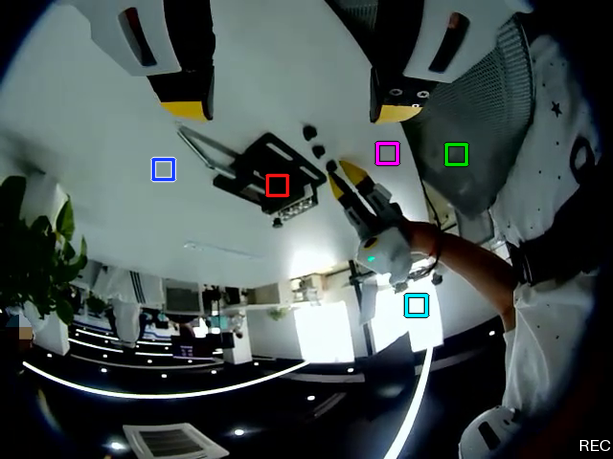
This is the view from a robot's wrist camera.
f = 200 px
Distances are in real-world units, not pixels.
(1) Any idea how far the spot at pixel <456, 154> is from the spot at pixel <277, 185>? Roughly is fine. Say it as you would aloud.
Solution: Thirty-one centimetres
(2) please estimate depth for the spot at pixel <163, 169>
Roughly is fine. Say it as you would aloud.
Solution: Twenty-seven centimetres
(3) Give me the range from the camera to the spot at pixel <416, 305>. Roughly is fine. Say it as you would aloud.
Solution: Three hundred fifty-three centimetres
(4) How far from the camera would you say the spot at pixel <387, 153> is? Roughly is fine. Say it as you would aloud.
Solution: Thirty-two centimetres
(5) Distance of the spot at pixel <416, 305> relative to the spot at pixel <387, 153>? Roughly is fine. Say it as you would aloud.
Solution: Four hundred forty-six centimetres
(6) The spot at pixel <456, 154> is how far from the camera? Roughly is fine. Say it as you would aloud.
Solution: Twenty-five centimetres
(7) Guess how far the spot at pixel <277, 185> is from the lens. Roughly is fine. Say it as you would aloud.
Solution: Thirty-three centimetres
